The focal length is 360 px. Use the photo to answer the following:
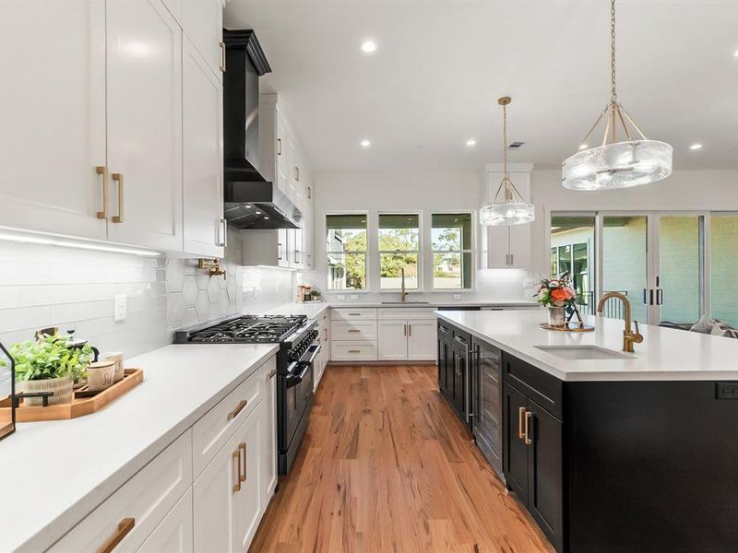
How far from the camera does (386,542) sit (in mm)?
1744

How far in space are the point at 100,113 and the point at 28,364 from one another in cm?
73

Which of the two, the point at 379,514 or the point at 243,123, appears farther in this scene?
the point at 243,123

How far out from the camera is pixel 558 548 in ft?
4.99

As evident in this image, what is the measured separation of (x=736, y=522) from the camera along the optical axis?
4.85 ft

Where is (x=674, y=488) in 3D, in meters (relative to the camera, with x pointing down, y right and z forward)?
(0.88, 1.27, 1.48)

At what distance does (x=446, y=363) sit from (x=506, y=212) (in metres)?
1.60

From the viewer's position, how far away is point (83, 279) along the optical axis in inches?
55.9

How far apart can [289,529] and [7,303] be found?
1564mm

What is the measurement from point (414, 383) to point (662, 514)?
2.95m

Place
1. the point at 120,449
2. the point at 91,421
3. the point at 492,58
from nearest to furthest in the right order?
the point at 120,449 < the point at 91,421 < the point at 492,58

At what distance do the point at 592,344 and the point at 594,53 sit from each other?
7.48 ft

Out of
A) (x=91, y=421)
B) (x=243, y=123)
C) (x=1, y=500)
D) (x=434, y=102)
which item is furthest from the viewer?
(x=434, y=102)

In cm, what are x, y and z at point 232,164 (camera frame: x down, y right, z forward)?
(-74, -90, 240)

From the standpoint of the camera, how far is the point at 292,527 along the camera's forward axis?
1.85m

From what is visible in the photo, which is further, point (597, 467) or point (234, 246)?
point (234, 246)

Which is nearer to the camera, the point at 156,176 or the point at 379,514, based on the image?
the point at 156,176

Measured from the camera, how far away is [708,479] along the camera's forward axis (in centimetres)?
148

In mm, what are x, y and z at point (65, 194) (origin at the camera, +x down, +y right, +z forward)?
(-214, -787, 947)

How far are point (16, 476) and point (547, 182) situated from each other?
6.43 m

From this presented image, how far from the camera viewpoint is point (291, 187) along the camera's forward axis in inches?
145

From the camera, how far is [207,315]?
258cm

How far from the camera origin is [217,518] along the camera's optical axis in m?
1.24
